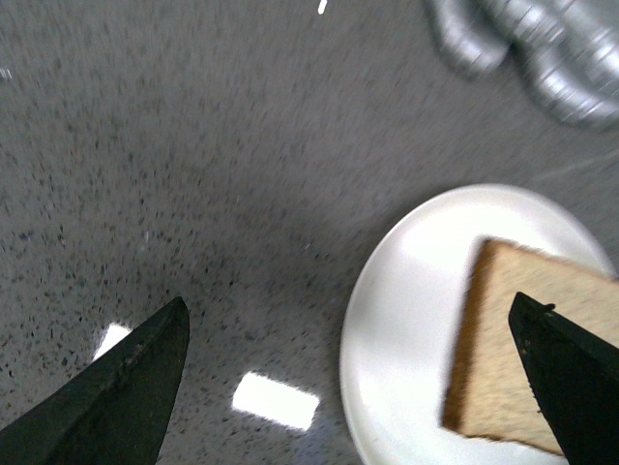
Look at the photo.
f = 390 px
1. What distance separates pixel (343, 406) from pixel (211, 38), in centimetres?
Around 20.5 cm
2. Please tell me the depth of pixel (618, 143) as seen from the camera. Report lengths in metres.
Around 0.282 m
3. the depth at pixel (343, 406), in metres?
Around 0.195 m
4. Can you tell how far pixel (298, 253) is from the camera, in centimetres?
Around 20.1 cm
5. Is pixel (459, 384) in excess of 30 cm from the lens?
Nope
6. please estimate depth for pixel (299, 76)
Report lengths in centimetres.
Around 21.8 cm
